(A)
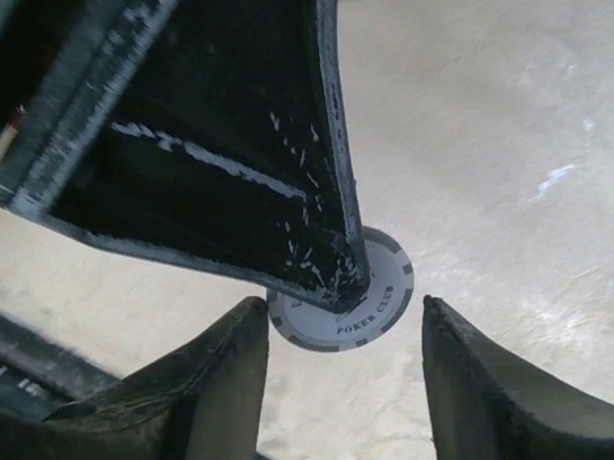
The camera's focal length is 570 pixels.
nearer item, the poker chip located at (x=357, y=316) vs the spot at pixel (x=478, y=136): the poker chip located at (x=357, y=316)
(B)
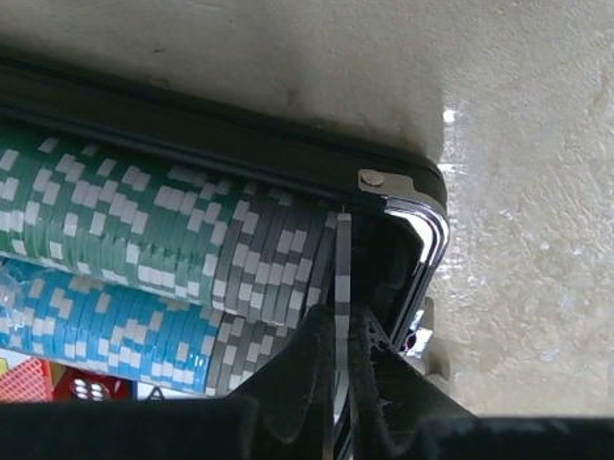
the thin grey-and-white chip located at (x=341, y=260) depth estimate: 14 centimetres
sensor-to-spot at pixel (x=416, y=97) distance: 16 centimetres
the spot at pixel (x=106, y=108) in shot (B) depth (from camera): 15 centimetres
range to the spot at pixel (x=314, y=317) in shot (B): 12 centimetres
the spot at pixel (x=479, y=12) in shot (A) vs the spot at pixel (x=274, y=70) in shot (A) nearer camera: the spot at pixel (x=274, y=70) in shot (A)
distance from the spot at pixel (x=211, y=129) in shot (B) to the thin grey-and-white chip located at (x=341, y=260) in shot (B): 5 centimetres
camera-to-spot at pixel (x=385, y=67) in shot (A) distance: 28 centimetres
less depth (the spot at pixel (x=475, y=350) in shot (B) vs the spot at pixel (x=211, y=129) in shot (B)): the spot at pixel (x=211, y=129) in shot (B)
